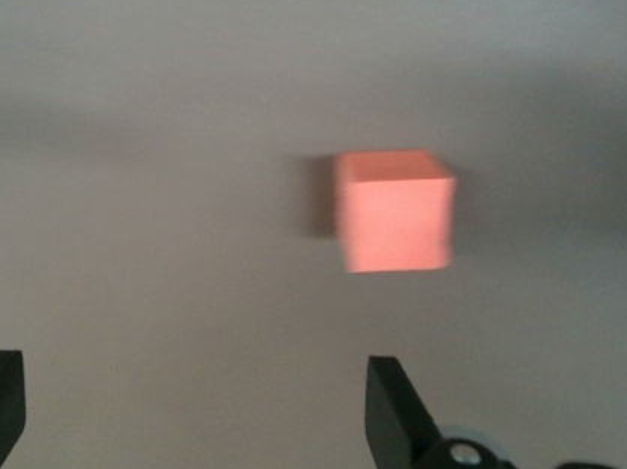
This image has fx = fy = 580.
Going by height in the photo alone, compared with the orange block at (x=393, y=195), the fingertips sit lower.
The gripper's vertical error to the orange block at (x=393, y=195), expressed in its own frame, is 3 centimeters up.
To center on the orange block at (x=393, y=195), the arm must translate right.
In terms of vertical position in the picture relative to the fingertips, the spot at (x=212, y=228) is further up.
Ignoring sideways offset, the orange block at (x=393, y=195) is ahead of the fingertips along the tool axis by 21 centimeters.
